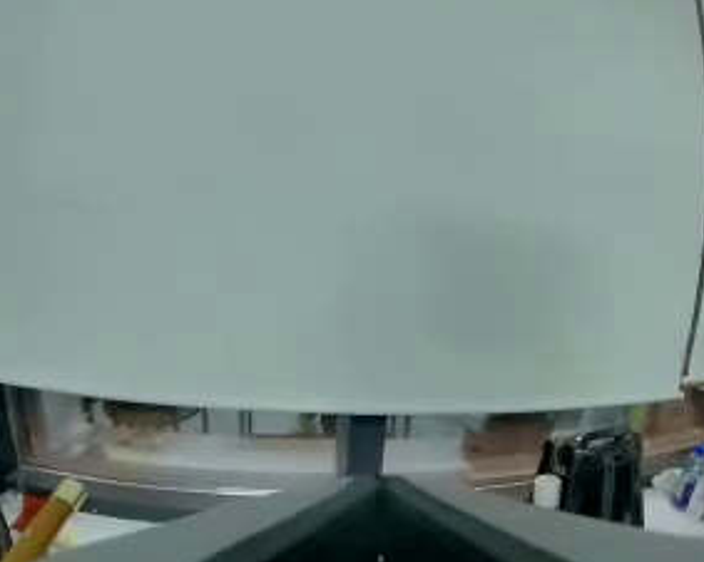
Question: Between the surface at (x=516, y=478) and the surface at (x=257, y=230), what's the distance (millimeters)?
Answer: approximately 984 millimetres

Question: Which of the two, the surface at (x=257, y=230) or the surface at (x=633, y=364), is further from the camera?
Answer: the surface at (x=633, y=364)

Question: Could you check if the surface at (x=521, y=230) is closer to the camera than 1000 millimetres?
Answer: yep

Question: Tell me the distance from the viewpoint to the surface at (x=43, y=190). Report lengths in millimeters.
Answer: approximately 576 millimetres

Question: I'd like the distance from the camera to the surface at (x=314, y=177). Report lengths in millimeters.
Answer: approximately 627 millimetres

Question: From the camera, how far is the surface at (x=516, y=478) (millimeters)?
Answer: approximately 964 millimetres

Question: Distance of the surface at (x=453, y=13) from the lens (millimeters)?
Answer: approximately 620 millimetres

